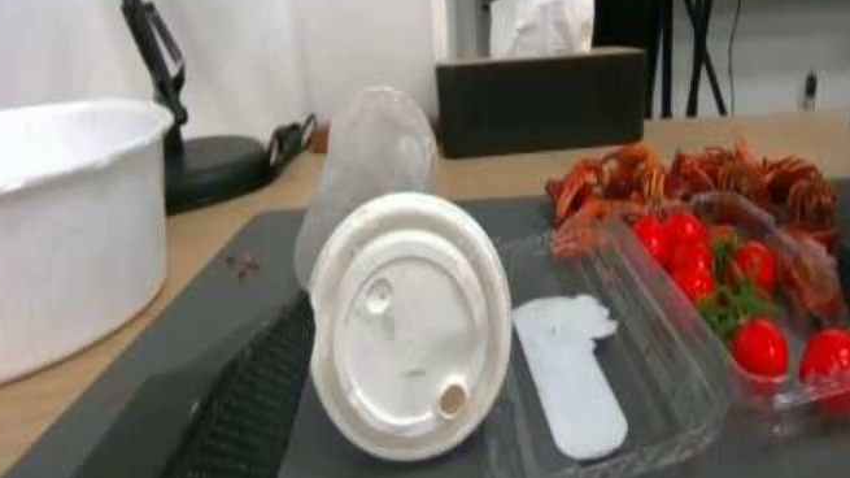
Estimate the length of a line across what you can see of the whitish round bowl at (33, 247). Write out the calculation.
Real size ~ 17.6 cm
Opposite edges: (33, 107), (33, 369)
Apparent size = 369 - 107 = 262 px
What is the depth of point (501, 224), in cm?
52.7
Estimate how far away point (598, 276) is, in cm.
40.2
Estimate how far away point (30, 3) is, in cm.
71.6
